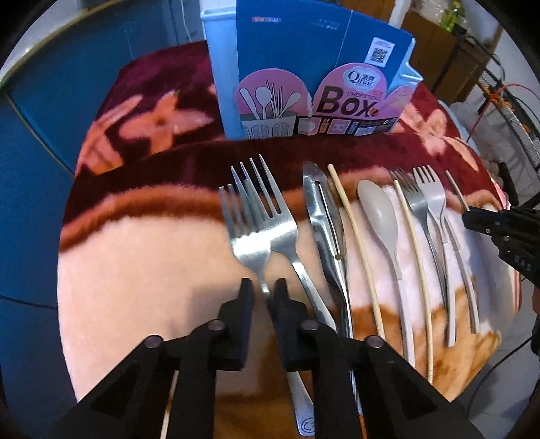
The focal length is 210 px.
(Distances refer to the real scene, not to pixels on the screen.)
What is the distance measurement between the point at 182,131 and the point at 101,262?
145 mm

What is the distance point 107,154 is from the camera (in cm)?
17.3

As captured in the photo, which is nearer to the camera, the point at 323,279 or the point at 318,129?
the point at 323,279

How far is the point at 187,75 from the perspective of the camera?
20.6cm

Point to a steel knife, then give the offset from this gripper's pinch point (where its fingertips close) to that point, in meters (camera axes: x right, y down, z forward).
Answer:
(320,219), offset (0.037, -0.042, 0.005)

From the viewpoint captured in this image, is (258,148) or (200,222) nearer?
(200,222)

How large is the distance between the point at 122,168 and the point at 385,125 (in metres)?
0.261

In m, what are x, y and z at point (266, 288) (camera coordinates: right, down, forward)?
(0.000, 0.035, 0.123)

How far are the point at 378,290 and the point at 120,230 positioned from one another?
193 mm

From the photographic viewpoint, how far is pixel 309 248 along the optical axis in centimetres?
13.2

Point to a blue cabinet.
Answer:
[34, 169]

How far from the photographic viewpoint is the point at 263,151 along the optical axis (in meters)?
0.157

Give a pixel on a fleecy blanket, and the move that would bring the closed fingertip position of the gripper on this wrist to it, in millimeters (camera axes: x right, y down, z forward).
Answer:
(135, 269), offset (-91, -8, -7)

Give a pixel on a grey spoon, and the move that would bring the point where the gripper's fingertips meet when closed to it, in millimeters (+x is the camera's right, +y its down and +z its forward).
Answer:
[378, 212], offset (82, -48, 4)

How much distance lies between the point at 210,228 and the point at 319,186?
0.082 metres

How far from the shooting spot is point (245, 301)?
9.7 centimetres

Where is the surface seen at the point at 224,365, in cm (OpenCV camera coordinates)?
(-1.5, 4.9, 6.3)

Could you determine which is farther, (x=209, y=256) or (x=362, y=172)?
(x=362, y=172)

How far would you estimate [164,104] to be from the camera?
0.183 m

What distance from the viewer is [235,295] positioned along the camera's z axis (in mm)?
122

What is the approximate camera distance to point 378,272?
5.01 inches
